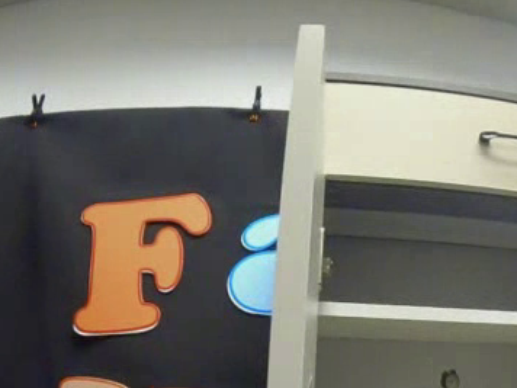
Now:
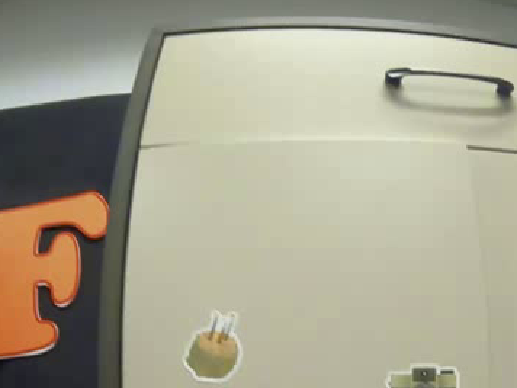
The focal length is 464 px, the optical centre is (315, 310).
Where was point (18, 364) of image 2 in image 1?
[117, 340]
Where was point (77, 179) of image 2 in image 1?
[179, 180]
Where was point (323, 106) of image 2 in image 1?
[429, 153]
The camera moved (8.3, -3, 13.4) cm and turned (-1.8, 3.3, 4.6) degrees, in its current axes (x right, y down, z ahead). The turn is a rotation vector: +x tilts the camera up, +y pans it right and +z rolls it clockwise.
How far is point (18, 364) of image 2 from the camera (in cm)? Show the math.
Match in image 1: (117, 340)
Lens distortion: too large to triangulate
Depth ≈ 68.3 cm
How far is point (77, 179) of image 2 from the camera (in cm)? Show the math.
Match in image 1: (179, 180)
Lens distortion: too large to triangulate
Depth ≈ 75.4 cm
